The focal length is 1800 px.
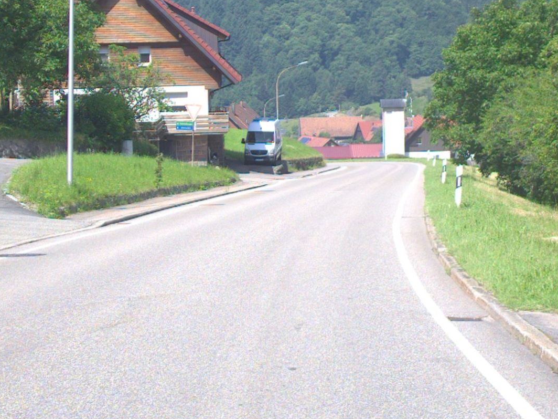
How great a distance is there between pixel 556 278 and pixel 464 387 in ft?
24.1

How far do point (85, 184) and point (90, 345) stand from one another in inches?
1223

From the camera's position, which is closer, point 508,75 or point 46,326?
point 46,326

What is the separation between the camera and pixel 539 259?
70.4 ft

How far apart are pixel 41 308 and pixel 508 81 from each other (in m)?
63.1

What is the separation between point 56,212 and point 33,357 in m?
27.7

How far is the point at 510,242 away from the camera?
81.7ft

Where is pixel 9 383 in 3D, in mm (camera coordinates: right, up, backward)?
(-1794, -1144, -11921)

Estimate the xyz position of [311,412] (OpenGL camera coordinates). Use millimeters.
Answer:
(195, -1219, -10909)

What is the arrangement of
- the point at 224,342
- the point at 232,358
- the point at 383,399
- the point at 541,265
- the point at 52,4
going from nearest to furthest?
the point at 383,399, the point at 232,358, the point at 224,342, the point at 541,265, the point at 52,4

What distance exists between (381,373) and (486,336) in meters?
2.74

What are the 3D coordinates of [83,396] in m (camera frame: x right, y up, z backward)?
(-1.25, -1.18, -11.46)

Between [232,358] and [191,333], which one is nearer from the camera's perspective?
[232,358]

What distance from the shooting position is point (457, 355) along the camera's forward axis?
14079 millimetres

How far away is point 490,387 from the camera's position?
12225 mm

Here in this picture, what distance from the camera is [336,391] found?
1174 centimetres

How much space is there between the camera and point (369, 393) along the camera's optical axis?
1176cm

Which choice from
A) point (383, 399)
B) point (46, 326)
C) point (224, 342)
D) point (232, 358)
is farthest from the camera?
point (46, 326)

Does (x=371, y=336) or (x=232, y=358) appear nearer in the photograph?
(x=232, y=358)

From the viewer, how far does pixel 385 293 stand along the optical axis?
1962cm

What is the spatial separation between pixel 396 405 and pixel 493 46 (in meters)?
69.9

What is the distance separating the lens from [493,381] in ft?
40.8

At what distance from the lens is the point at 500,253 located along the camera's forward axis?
2337 cm
